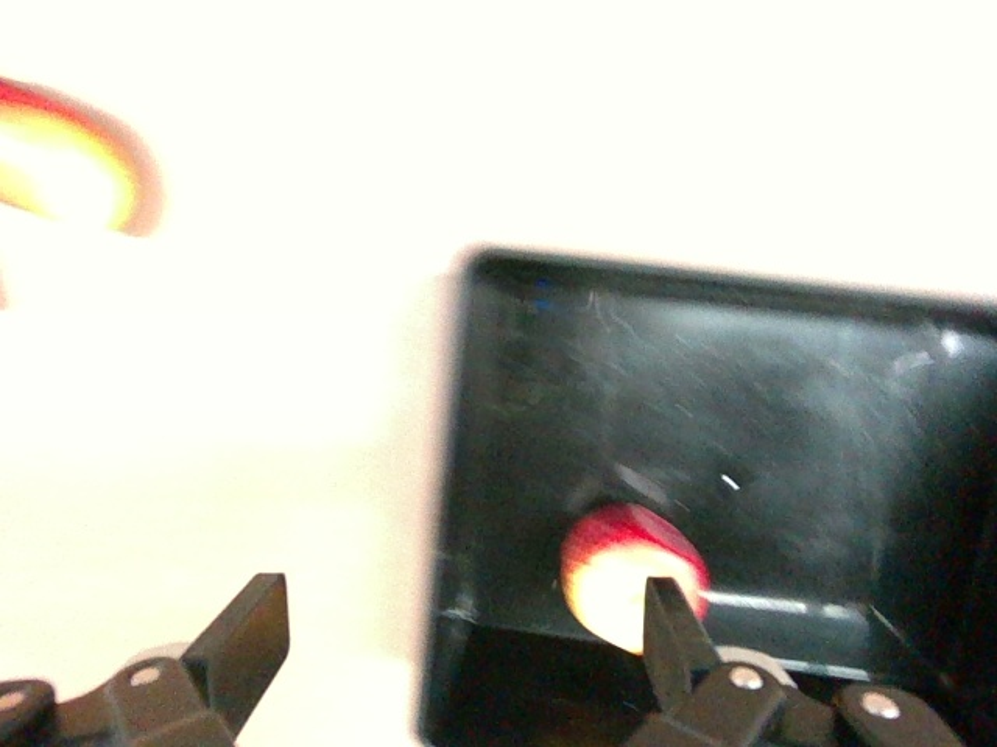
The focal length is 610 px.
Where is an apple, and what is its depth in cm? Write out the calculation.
Location: (620, 545)
Opposite edges: (570, 609), (689, 540)
Size in the image = √((689 − 570)² + (609 − 540)²) = 138 px
Actual size ≈ 7.4 cm
Depth = focal length × actual size ÷ size in the image = 610 × 7.4 ÷ 138 = 32.7 cm
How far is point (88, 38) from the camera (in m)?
0.343
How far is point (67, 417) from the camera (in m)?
0.384
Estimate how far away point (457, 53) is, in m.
0.329
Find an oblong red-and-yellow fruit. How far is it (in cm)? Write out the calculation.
Location: (67, 170)
Opposite edges: (43, 215), (79, 113)
Size in the image = √((79 − 43)² + (215 − 113)²) = 108 px
Actual size ≈ 5.8 cm
Depth = focal length × actual size ÷ size in the image = 610 × 5.8 ÷ 108 = 32.8 cm
